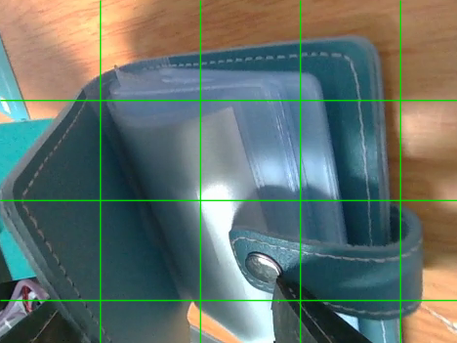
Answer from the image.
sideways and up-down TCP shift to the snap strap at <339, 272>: 3 cm to the right, 2 cm up
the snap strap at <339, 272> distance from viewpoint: 8 cm
